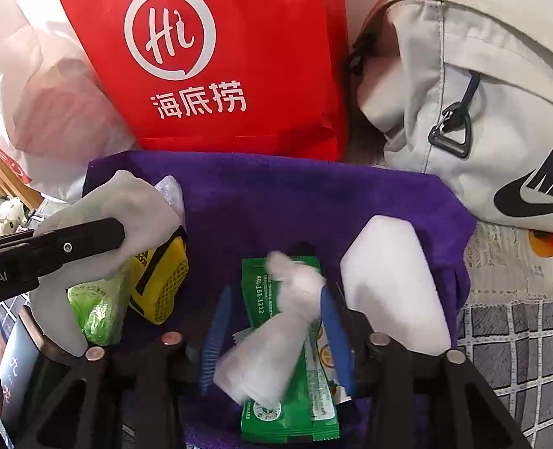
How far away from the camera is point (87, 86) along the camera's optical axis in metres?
0.23

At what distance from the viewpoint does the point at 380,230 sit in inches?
5.31

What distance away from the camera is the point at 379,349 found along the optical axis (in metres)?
0.07

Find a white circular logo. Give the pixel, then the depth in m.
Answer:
[206,47], 0.150 m

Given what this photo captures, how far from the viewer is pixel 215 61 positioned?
0.16 m

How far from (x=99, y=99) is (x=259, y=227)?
0.26m

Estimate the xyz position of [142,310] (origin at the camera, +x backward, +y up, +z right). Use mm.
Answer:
(-171, -65, -99)

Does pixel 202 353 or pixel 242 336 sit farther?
pixel 242 336

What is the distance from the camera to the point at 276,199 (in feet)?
0.72

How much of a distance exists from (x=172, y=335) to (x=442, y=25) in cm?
21.9

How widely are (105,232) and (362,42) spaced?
251mm

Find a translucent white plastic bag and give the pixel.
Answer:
(13, 72)

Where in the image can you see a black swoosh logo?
(519,203)

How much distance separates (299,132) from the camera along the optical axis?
0.20 metres

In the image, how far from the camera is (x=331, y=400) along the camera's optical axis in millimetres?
120

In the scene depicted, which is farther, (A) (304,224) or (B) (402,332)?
(A) (304,224)

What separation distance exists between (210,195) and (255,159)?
0.06 metres

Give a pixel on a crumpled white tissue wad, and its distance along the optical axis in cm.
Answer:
[274,337], 13.3 cm

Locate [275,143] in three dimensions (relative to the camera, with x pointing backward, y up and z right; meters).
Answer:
(-0.211, 0.067, -0.001)

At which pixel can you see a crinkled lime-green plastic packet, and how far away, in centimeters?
(99, 307), 16.1 centimeters

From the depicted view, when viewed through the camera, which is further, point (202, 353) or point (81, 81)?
point (81, 81)

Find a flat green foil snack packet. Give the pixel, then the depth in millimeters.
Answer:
[291,393], 126 millimeters

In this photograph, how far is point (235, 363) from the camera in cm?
12.8
